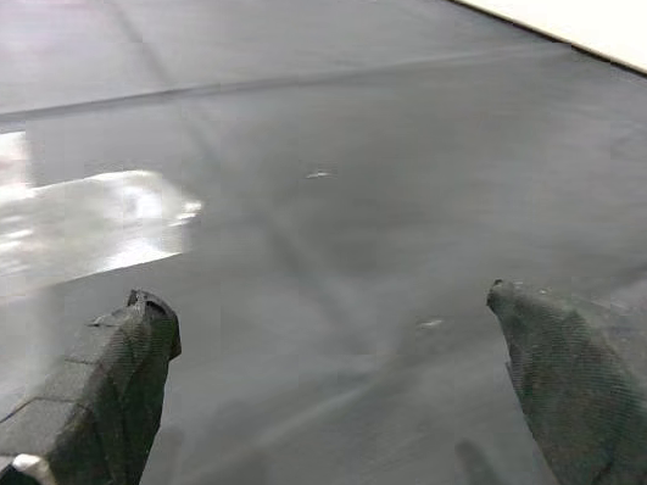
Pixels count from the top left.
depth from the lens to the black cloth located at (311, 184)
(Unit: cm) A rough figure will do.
22
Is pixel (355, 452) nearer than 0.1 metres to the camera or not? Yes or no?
no
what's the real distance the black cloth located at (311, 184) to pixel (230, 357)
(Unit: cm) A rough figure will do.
10
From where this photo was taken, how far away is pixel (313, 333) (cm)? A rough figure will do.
16
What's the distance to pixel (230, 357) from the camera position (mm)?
149
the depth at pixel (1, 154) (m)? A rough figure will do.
0.22
